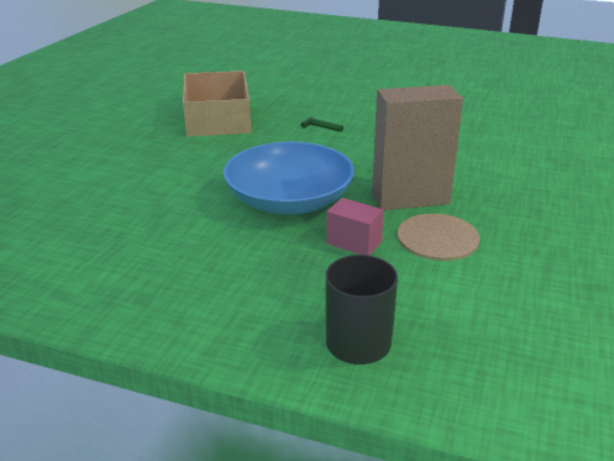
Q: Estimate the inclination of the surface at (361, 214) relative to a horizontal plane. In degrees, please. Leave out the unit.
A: 1
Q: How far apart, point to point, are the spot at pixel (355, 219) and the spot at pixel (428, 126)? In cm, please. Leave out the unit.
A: 13.3
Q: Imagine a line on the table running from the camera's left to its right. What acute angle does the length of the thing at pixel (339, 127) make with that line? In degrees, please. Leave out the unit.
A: 32
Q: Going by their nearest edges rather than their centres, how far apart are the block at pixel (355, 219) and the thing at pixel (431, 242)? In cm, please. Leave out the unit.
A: 1.8
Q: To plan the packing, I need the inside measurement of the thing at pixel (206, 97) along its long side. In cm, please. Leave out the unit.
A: 11.3
